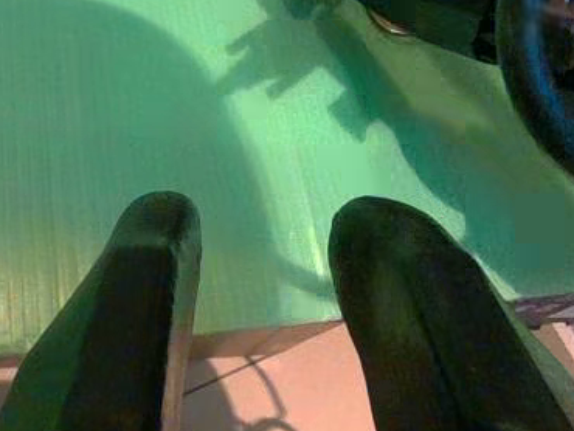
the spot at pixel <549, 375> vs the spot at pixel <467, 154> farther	spot at pixel <467, 154>
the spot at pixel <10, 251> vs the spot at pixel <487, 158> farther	spot at pixel <487, 158>
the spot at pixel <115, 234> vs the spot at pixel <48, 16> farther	spot at pixel <48, 16>
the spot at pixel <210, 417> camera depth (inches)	28.1
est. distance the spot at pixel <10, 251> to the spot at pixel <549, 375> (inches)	4.7
